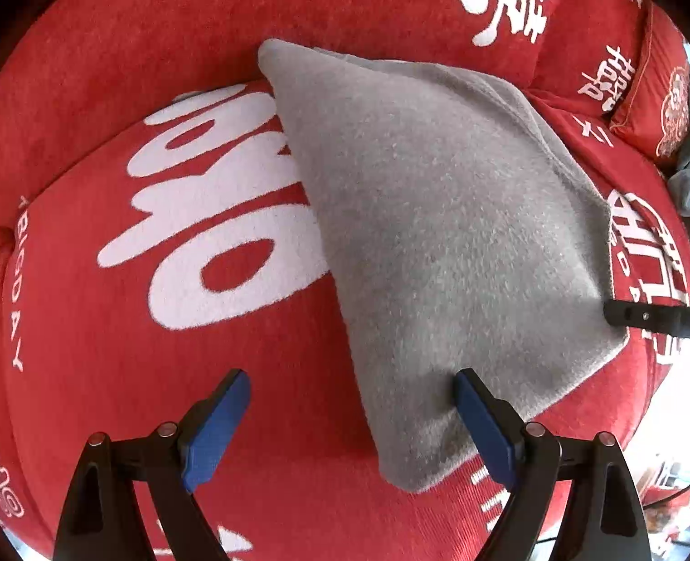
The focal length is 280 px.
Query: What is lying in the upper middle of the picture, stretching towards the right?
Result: It is a piece of soft grey fabric that looks like a garment.
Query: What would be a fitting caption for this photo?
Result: Gripper above grey cloth on red upholstery
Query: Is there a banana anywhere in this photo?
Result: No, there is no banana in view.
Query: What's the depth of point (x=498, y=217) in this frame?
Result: 0.122 m
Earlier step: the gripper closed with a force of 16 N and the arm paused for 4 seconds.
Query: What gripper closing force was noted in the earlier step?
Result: 16 N
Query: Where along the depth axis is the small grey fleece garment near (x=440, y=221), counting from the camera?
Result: 0.117 m
